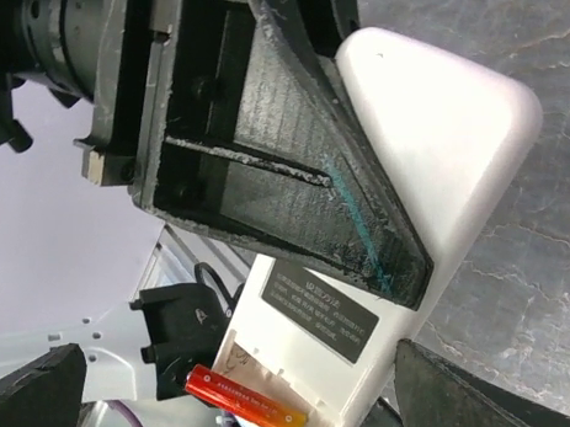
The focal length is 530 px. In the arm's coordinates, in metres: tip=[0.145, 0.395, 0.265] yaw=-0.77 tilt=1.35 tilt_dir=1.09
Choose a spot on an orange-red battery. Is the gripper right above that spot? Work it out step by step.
Orange-red battery: pixel (282, 421)
Going straight down, the gripper lands at: (301, 365)
Offset right in the image ~ -0.017 m
Offset up in the image ~ -0.016 m
Image right, in the arm's axes = (cos(yaw), sin(yaw)) = (cos(-0.77), sin(-0.77)) = (0.718, -0.696)
Image up, in the arm's axes = (-sin(yaw), cos(yaw)) = (0.696, 0.718)
Move = offset right * image right + offset up * image up = -0.017 * (0.718, -0.696) + (-0.016) * (0.696, 0.718) = (-0.023, 0.000) m
Target = tip + move = (0.145, 0.395) + (-0.023, 0.000) = (0.122, 0.395) m
Distance to move = sqrt((-0.023)**2 + 0.000**2) = 0.023 m
Lined up (within 0.02 m)? 0.023 >= 0.02, so no
